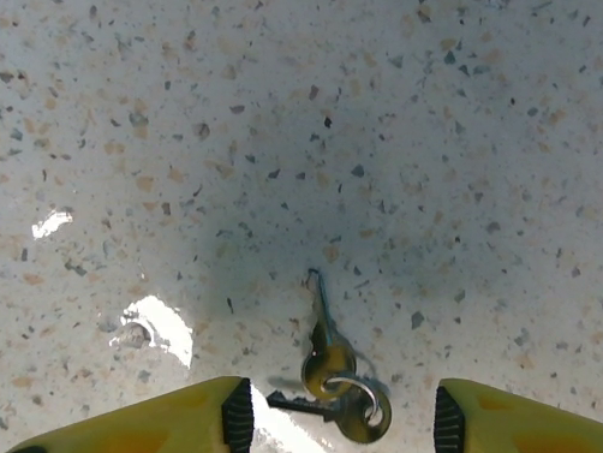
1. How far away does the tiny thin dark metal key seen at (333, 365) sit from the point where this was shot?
I'd estimate 111 millimetres.
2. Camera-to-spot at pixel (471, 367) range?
114 millimetres.
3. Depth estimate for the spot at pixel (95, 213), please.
Looks like 110 millimetres.
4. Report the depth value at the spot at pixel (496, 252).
The camera is 109 millimetres from the spot at pixel (496, 252).
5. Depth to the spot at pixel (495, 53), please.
Maybe 102 millimetres.
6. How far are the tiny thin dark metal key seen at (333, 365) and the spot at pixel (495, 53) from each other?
roughly 81 millimetres
